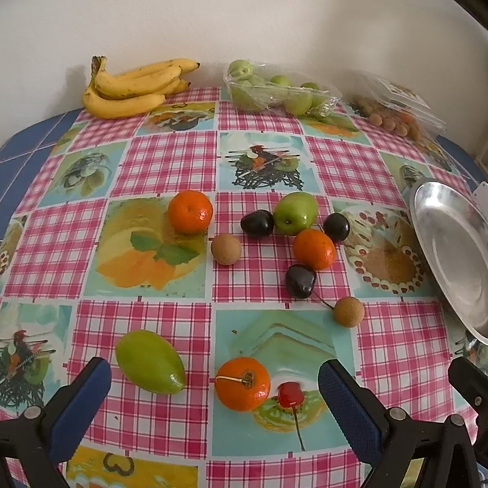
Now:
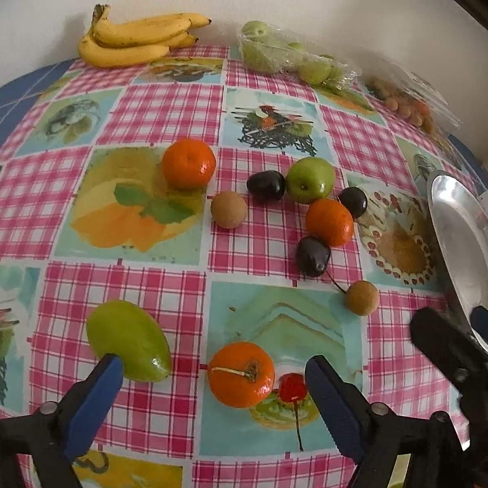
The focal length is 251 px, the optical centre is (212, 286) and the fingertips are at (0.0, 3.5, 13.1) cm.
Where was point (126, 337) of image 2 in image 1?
[148, 359]
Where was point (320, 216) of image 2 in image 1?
[302, 246]
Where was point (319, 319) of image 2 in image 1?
[310, 334]
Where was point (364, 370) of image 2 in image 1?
[357, 375]
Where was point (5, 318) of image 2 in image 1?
[42, 348]
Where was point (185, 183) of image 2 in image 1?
[189, 230]
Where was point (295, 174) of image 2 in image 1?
[280, 211]
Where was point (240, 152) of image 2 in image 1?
[234, 194]
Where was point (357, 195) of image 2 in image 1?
[340, 221]
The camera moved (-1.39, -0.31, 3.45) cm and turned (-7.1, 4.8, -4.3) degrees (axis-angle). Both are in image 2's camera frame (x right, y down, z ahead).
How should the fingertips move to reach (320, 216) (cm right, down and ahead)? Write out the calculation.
In image 1: (302, 246)
Lens distortion: too large to triangulate
Estimated depth ≈ 15.8 cm
Right of the camera ≈ 7.5 cm
Down from the camera ≈ -4.9 cm
From the fingertips = (right, down, depth) − fingertips = (7.5, -4.9, 15.8) − (0.0, 3.5, 13.1) = (7.5, -8.4, 2.7) cm
Between the fingers? no
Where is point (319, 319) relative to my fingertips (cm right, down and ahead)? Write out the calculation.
In image 1: (310, 334)
Lens distortion: small
With the camera's turn undone = (310, 334) rotated by (7.1, -4.8, 4.3) degrees = (283, 308)
Parallax in x = 283 − 319 = -36 px
Pixels from centre = 283 − 212 = 71 px
Depth = (focal length × move right − pixels from centre × move ahead) ÷ parallax = (251 × (-1.39) − 71 × 3.45) ÷ (-36) = (-348.89 − 244.95) ÷ (-36) = -593.84 ÷ (-36) = 16.5 cm
Right of the camera ≈ 7.5 cm
Down from the camera ≈ 2.3 cm
From the fingertips = (right, down, depth) − fingertips = (7.5, 2.3, 16.5) − (0.0, 3.5, 13.1) = (7.5, -1.2, 3.4) cm
Between the fingers? no
